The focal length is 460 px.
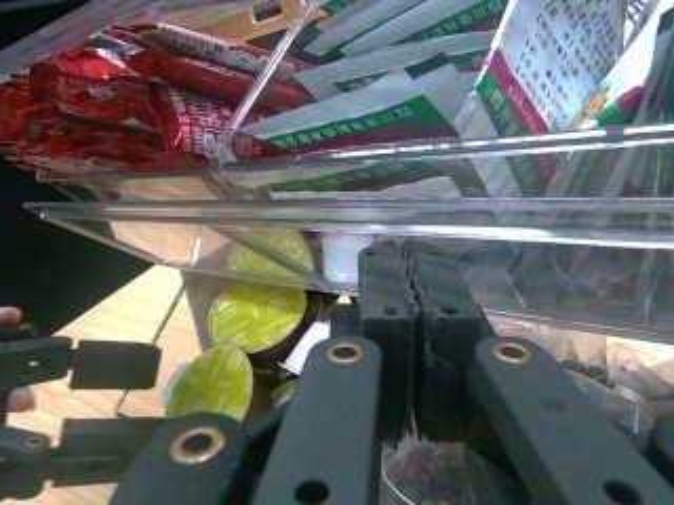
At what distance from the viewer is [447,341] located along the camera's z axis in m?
0.08

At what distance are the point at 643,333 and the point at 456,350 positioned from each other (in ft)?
0.18

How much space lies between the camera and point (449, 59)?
105 mm

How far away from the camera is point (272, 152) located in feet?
0.50

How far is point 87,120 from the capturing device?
177 mm

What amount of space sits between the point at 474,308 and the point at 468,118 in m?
0.04

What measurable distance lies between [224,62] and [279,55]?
2.2 centimetres

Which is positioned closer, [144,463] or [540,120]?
[144,463]

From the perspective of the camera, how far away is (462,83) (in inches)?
4.33

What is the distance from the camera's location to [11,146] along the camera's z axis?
0.667 ft

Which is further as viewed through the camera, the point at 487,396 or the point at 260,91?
the point at 260,91

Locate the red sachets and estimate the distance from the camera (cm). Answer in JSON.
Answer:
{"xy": [114, 104], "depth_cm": 15.8}

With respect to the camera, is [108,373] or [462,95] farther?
[108,373]

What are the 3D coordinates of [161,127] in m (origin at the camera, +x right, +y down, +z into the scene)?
(-0.052, -0.037, 0.139)

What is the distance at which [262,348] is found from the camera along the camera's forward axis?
8.89 inches

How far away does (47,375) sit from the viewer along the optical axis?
0.754 feet

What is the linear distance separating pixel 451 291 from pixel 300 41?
4.89 inches

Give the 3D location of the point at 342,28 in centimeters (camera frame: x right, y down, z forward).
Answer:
(0.2, -8.0, 16.3)
